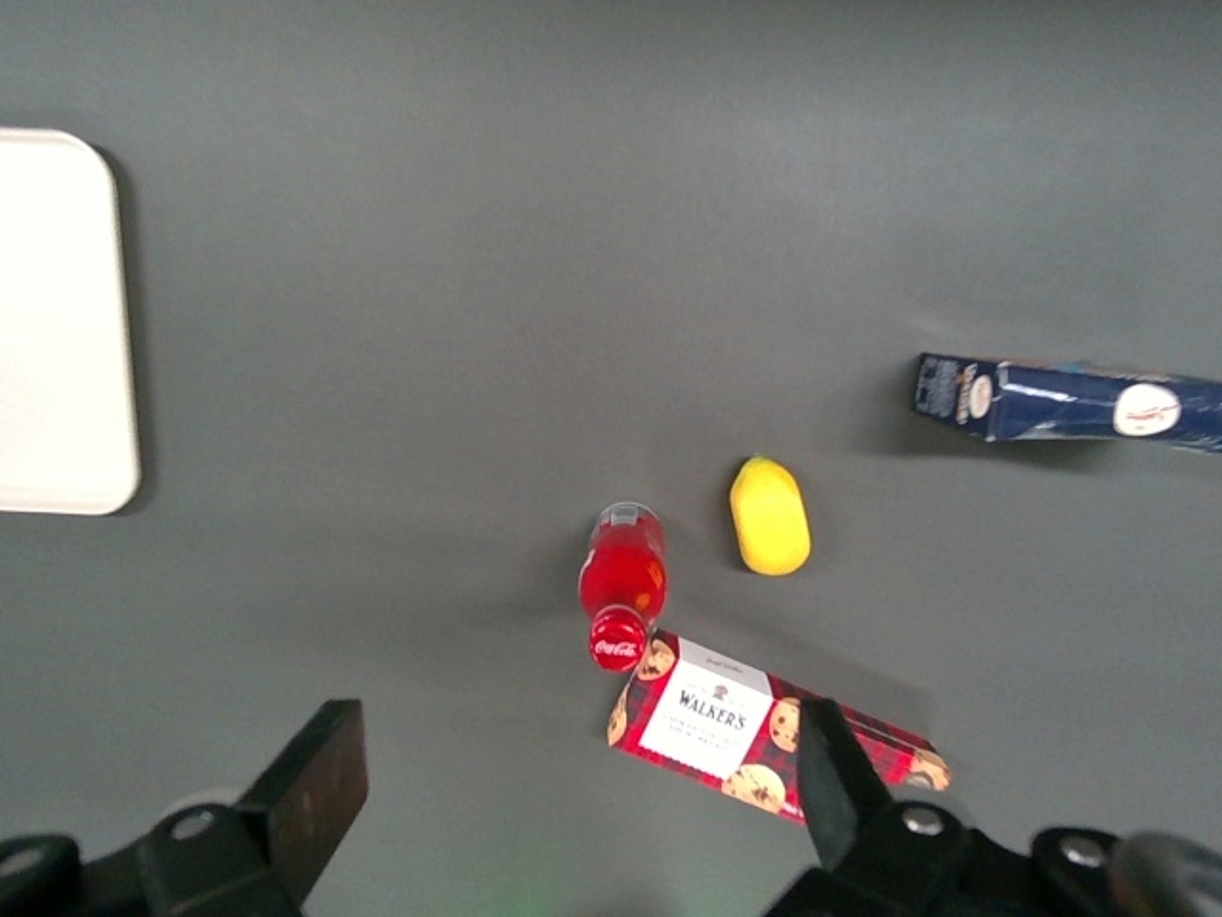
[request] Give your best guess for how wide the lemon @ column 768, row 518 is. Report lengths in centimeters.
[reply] 4.8 cm.
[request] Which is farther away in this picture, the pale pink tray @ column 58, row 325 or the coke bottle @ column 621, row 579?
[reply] The pale pink tray.
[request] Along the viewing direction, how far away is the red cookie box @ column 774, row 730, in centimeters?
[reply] 50.7 cm.
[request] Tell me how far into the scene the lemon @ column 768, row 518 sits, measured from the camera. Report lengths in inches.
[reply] 19.2 in.
